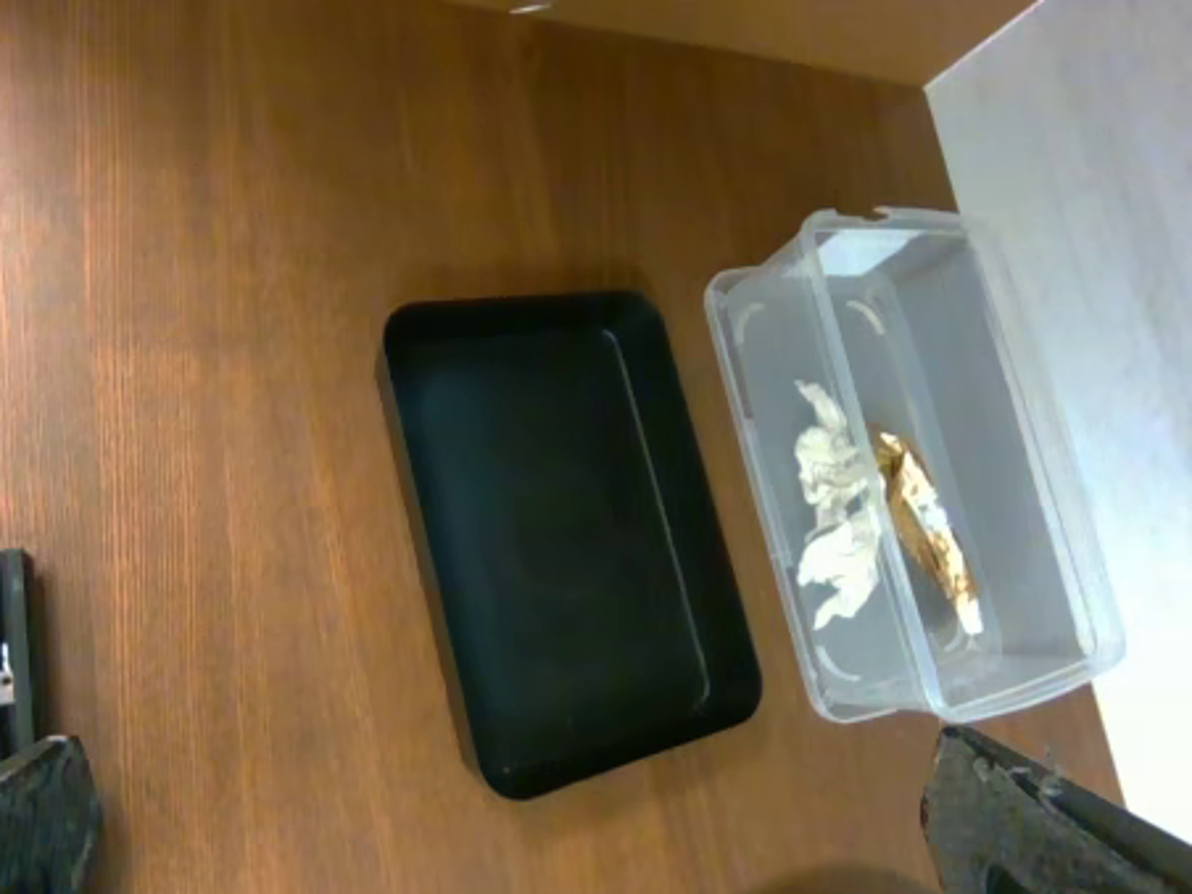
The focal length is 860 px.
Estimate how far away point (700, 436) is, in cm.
57.8
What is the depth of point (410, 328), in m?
0.49
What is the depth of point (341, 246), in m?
0.50
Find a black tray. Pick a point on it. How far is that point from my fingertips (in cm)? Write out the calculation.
Where the fingertips would meet: at (511, 780), depth ≈ 9.5 cm
Black tray: at (573, 557), depth ≈ 51.4 cm
Forward = object depth − fingertip depth = 51.4 − 9.5 = 41.9 cm
Right of the fingertips ≈ 3.3 cm
Down from the fingertips ≈ 1.5 cm
Distance = √(forward² + right² + down²) = √(41.9² + 3.3² + 1.5²) = 42.1 cm
